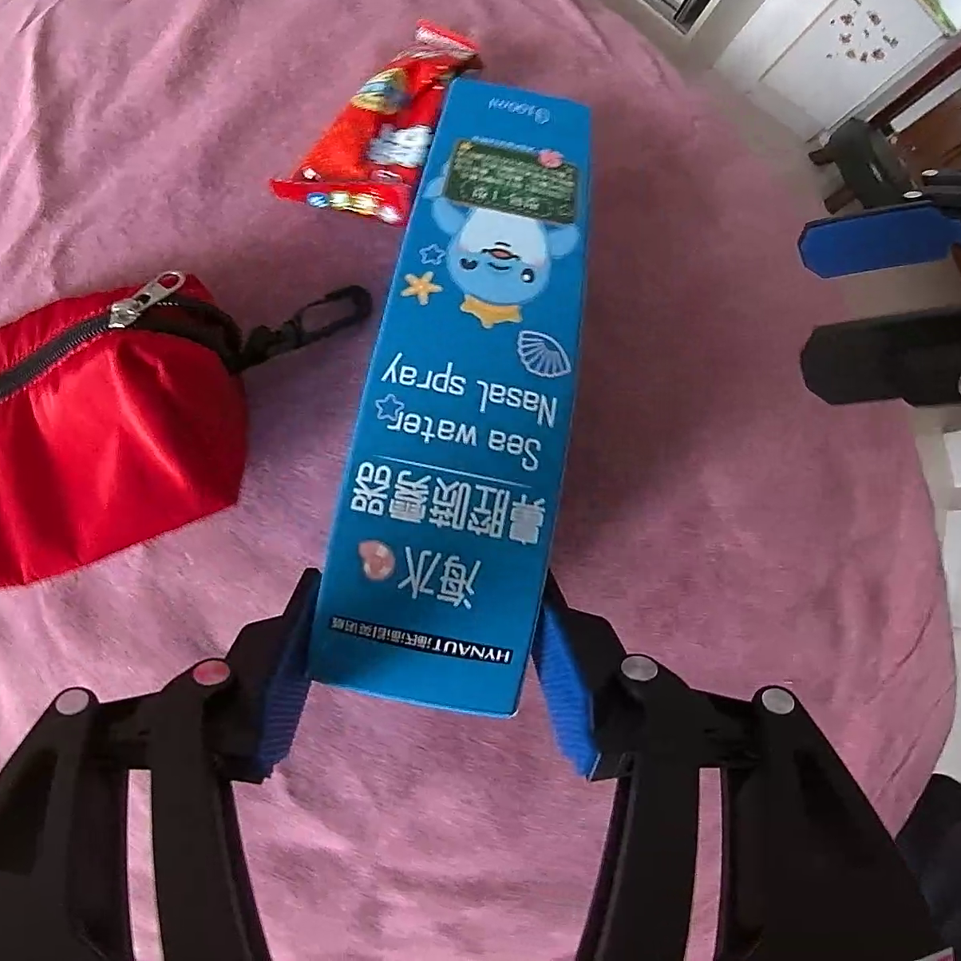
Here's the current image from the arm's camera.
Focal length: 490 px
The width of the blue nasal spray box @ (471, 371) is four centimetres.
Between the red snack wrapper @ (379, 136) and the red zip pouch @ (40, 443), the object deeper in the scene is the red snack wrapper.
